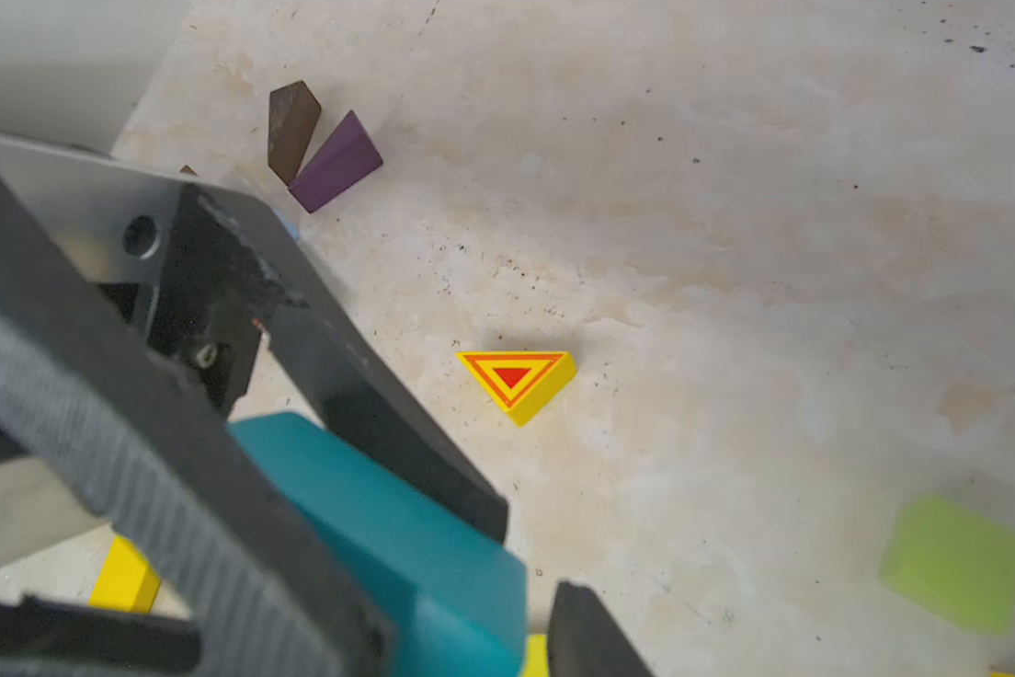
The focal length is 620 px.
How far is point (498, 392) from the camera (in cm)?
28.1
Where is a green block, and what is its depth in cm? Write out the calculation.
Pixel: (956, 557)
Edges: (935, 613), (981, 515)
Apparent size = √((981 - 935)² + (613 - 515)²) = 108 px
True size ≈ 3.3 cm
Distance from the camera = focal length · true size / apparent size = 620 · 3.3 / 108 = 18.9 cm
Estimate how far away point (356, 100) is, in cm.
43.0
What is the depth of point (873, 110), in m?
0.300
